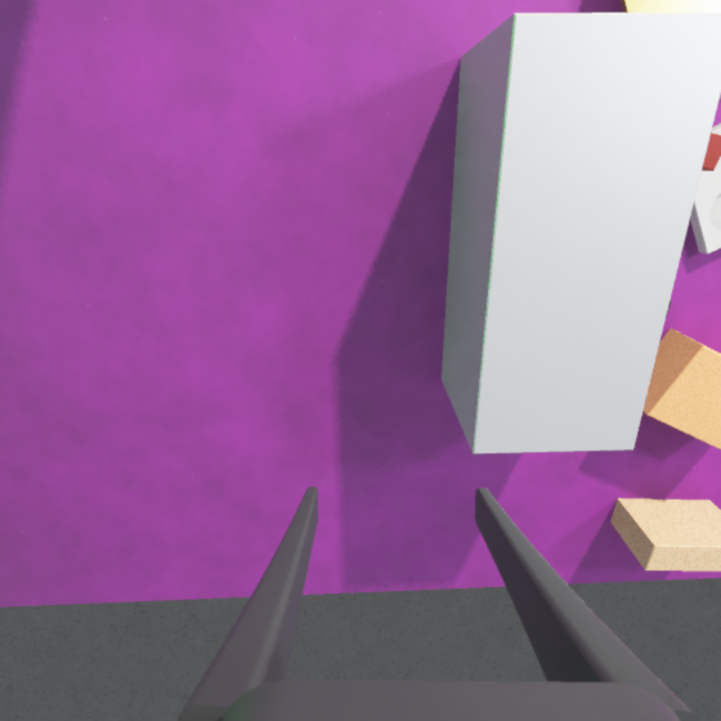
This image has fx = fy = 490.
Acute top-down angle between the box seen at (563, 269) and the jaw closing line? 90°
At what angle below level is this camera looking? 67°
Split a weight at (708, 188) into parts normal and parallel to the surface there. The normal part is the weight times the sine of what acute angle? 90°
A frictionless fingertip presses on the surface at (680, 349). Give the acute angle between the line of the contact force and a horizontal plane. 0°
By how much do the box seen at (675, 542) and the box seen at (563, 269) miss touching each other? 14.1 centimeters
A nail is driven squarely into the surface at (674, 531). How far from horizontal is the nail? 0°
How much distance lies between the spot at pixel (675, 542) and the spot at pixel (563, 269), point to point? 28.4 centimeters
